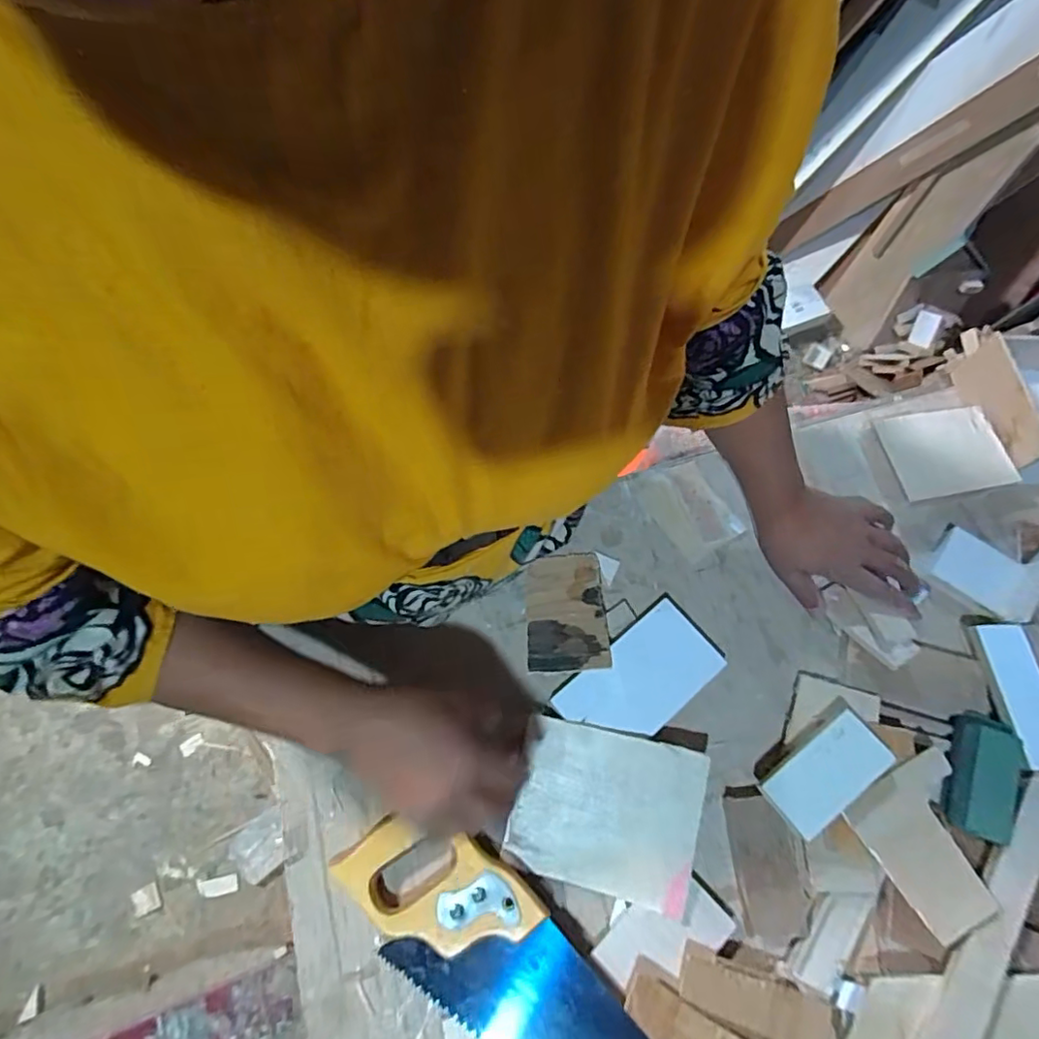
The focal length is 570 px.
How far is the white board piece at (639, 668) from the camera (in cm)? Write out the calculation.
Opposite edges: (562, 718), (682, 611)
True size ≈ 14.5 cm
Apparent size = √((682 - 562)² + (718 - 611)²) = 161 px
Distance = focal length × true size / apparent size = 570 × 14.5 / 161 = 51.3 cm
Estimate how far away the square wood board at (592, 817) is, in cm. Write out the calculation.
Opposite edges: (517, 794), (696, 847)
True size ≈ 15.2 cm
Apparent size = √((696 - 517)² + (847 - 794)²) = 187 px
Distance = focal length × true size / apparent size = 570 × 15.2 / 187 = 46.3 cm
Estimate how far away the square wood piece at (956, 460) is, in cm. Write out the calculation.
Opposite edges: (874, 422), (1021, 481)
True size ≈ 16.1 cm
Apparent size = √((1021 - 874)² + (481 - 422)²) = 158 px
Distance = focal length × true size / apparent size = 570 × 16.1 / 158 = 58.1 cm
